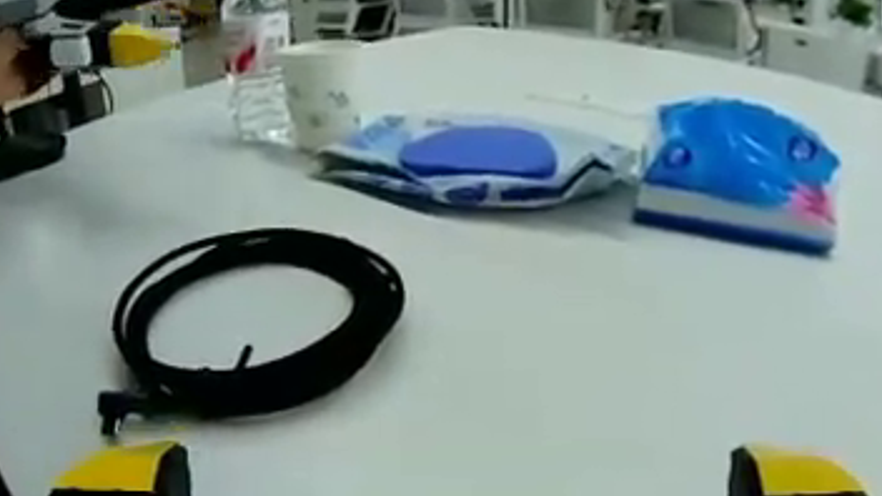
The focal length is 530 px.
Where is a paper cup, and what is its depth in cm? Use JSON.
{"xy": [319, 71], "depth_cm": 39.2}
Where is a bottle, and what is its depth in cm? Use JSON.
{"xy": [254, 3], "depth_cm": 41.1}
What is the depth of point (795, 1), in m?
4.102
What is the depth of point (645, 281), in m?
0.258
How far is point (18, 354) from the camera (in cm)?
19.3
